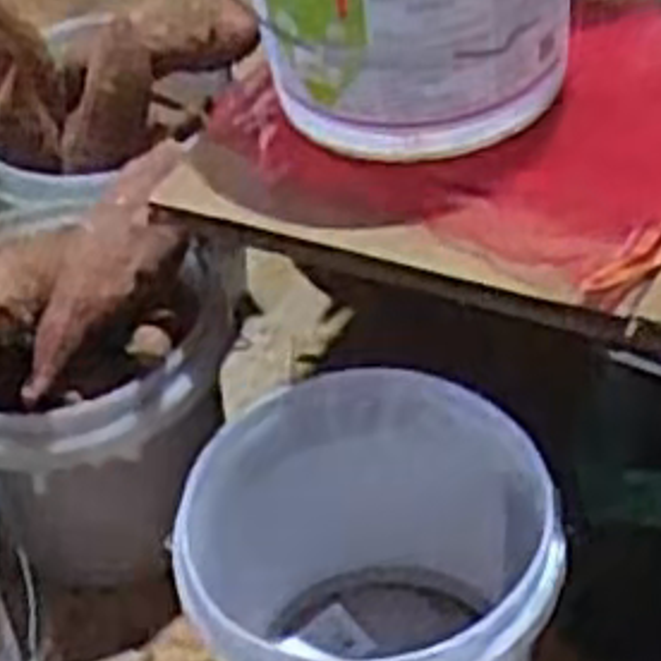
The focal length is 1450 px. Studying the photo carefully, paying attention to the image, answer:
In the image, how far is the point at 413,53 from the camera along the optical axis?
0.797 metres

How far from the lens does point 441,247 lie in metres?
0.784

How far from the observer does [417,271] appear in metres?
0.791

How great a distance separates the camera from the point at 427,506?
94.1 cm

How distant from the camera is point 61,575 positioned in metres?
1.000

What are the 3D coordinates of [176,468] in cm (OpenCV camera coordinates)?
(-10.5, 9.4, 97.8)

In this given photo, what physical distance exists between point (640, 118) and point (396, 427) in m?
0.235

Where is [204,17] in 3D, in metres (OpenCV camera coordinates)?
(-0.098, -0.242, 1.138)

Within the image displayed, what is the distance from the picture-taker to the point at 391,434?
898mm

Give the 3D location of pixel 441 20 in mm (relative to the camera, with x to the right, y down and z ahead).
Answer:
(60, -166, 784)

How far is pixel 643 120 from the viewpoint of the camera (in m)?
0.846

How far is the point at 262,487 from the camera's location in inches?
35.11

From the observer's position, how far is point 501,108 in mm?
843
